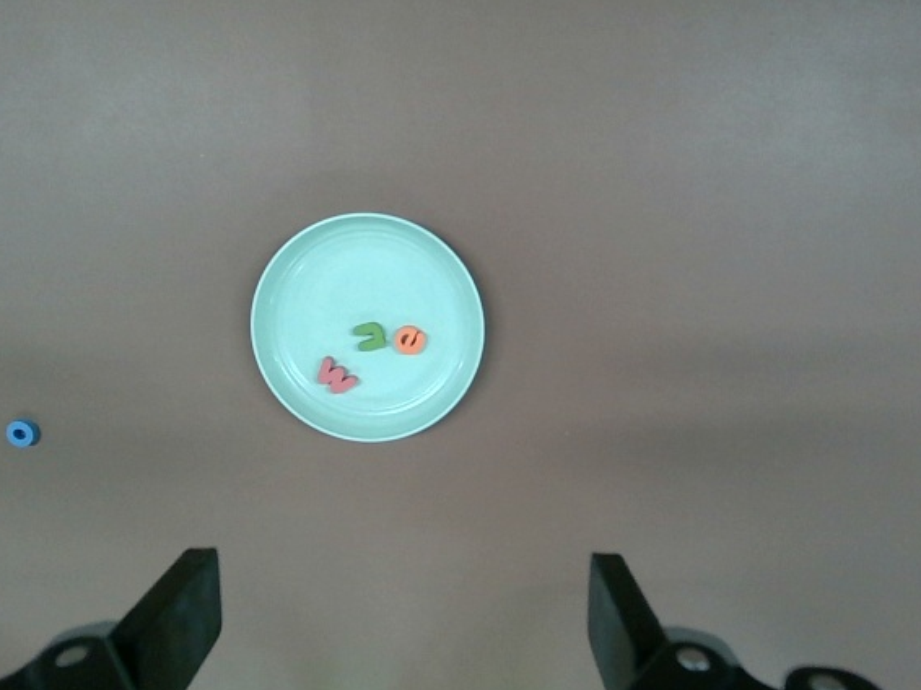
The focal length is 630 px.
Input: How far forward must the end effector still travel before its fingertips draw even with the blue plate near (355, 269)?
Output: 0.389m.
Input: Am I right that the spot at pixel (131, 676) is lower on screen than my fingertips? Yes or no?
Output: Yes.
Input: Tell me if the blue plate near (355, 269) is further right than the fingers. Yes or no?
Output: No.
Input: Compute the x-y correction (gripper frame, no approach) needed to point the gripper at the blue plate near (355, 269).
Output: Left 0.068m / up 0.074m.
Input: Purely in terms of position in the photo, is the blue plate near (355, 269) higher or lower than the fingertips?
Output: Higher.
